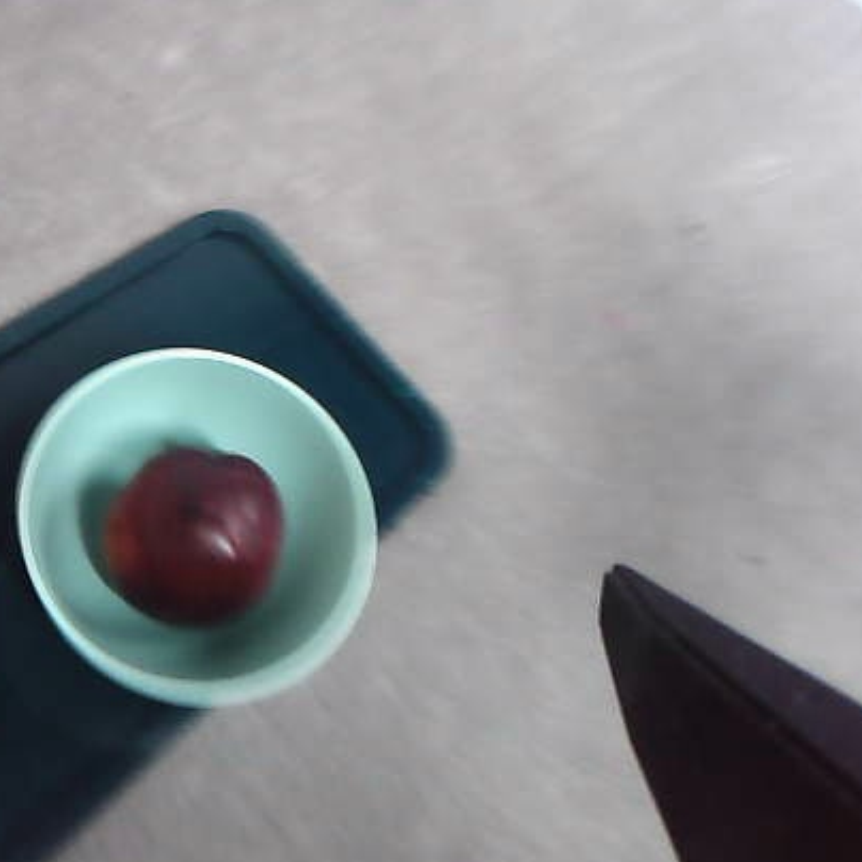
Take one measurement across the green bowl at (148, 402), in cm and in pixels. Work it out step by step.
Real span ≈ 12.7 cm
Edges: (115, 361), (280, 691)
Span in pixels = sqrt((280 - 115)^2 + (691 - 361)^2) = 369 px
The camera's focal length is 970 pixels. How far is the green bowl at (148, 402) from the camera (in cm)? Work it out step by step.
Distance from the camera = focal length * real span / span in pixels = 970 * 12.7 / 369 = 33.4 cm
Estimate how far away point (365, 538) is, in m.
0.337
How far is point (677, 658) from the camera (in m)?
0.100
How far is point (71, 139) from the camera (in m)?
0.450
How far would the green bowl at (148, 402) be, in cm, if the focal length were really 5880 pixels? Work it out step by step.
Distance from the camera = focal length * real span / span in pixels = 5880 * 12.7 / 369 = 202.4 cm
